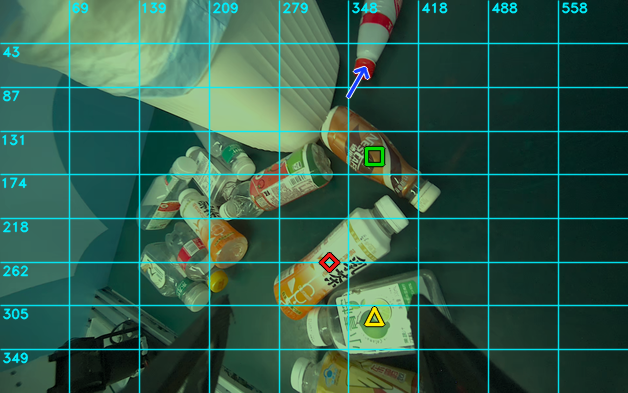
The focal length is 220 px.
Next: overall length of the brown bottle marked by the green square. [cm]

16.0 cm.

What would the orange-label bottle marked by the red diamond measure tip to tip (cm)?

About 18.6 cm, I think.

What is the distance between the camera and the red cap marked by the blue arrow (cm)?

It's 32.8 cm away.

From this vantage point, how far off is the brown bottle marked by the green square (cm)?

The brown bottle marked by the green square sits about 26.5 cm away.

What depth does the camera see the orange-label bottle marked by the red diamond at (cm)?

It's about 26.2 cm away.

